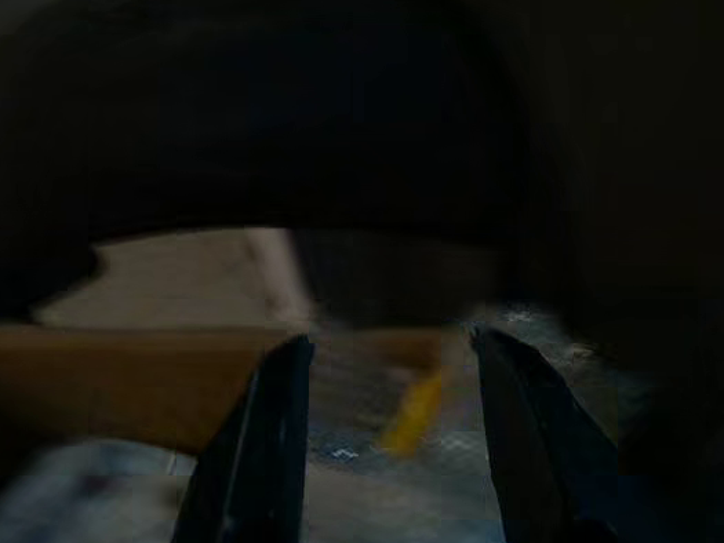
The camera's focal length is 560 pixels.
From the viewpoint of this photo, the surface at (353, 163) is 37.2 centimeters away.
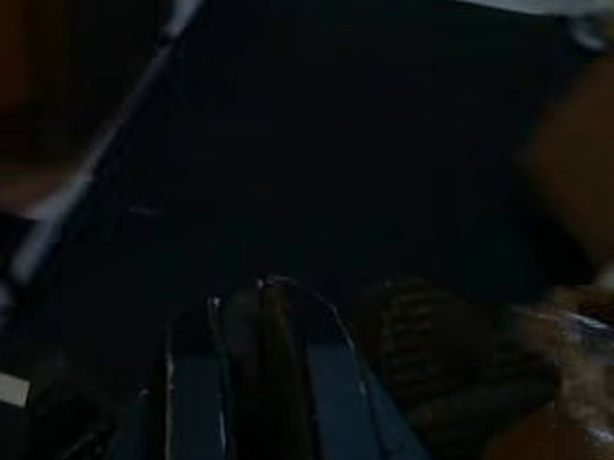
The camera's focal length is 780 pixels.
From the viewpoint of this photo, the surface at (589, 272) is 119.7 centimeters away.
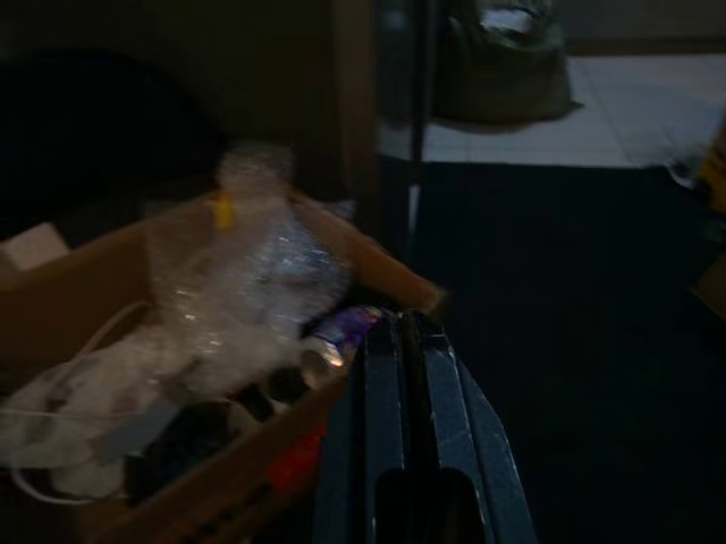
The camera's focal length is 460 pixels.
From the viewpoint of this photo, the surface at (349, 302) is 48.3 centimeters away.
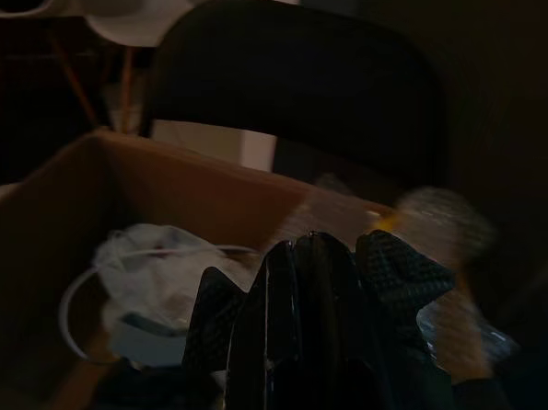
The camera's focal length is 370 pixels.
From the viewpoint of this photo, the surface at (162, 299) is 40.4 centimeters away.
